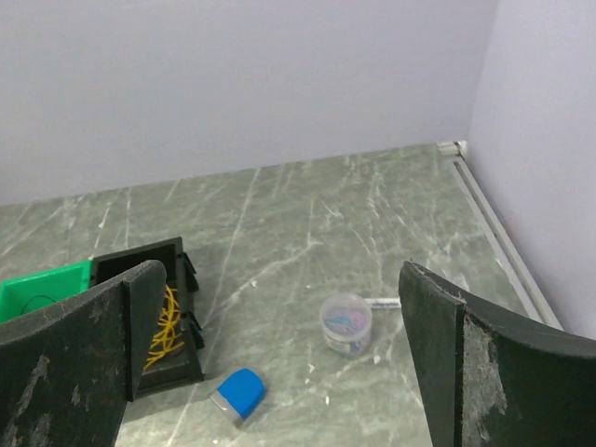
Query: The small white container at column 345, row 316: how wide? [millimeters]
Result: 56 millimeters.
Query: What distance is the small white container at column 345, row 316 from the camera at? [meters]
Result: 0.466 meters.
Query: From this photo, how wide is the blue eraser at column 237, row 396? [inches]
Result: 2.0 inches.
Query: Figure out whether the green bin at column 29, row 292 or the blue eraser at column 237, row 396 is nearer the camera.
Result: The blue eraser.
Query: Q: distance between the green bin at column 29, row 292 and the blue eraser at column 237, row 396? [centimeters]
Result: 31.3 centimeters.
